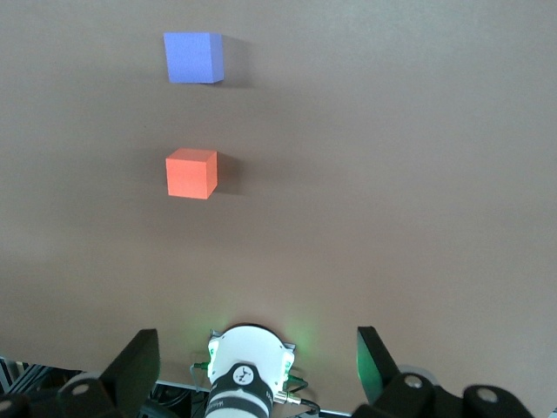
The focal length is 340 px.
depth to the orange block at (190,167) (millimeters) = 505
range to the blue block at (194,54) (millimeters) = 431
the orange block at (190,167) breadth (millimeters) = 77
